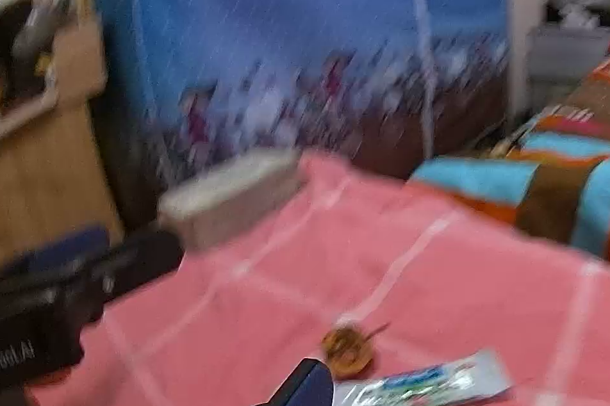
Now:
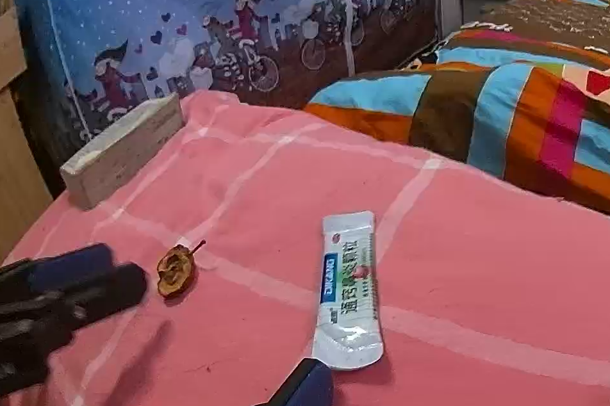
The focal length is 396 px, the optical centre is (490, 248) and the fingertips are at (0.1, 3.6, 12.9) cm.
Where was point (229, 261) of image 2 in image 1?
[408, 348]
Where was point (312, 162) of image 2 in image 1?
[473, 258]
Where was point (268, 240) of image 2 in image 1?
[447, 331]
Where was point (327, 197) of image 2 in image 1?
[502, 295]
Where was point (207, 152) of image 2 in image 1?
[344, 224]
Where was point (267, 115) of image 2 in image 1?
[399, 197]
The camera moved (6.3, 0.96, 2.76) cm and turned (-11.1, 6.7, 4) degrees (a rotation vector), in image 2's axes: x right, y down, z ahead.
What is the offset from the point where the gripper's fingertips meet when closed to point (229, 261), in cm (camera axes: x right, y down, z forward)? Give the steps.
Match in image 1: (408, 348)
Lens distortion: too large to triangulate
Depth by eye ~ 15.3 cm
Right of the camera ~ -12.0 cm
Down from the camera ~ 0.6 cm
Offset = (right, down, depth) - fingertips = (-12.0, 0.6, 15.3) - (0.1, 3.6, 12.9) = (-12.1, -3.0, 2.4) cm
Between the fingers? no
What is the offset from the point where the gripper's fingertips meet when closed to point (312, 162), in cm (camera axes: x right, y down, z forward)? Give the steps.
Match in image 1: (473, 258)
Lens distortion: too large to triangulate
Depth by eye ~ 20.6 cm
Right of the camera ~ -10.2 cm
Down from the camera ~ -4.9 cm
Offset = (right, down, depth) - fingertips = (-10.2, -4.9, 20.6) - (0.1, 3.6, 12.9) = (-10.3, -8.5, 7.7) cm
Between the fingers? no
